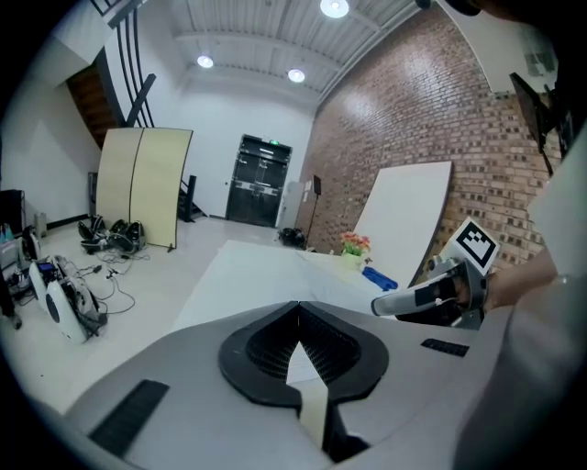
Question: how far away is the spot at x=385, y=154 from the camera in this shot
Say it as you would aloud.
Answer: one hundred fifty-two centimetres

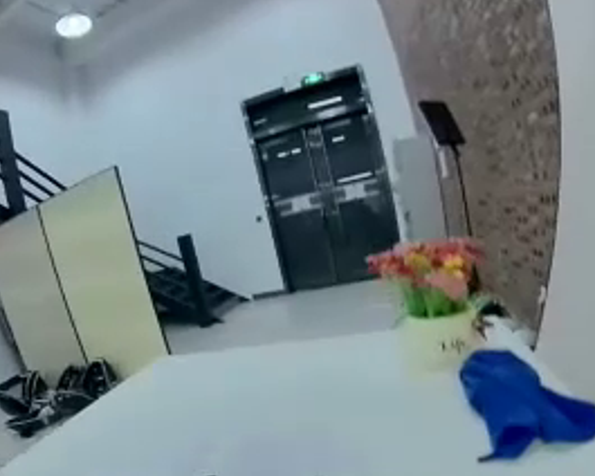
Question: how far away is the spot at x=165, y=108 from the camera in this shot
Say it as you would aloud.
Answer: five hundred sixty-six centimetres

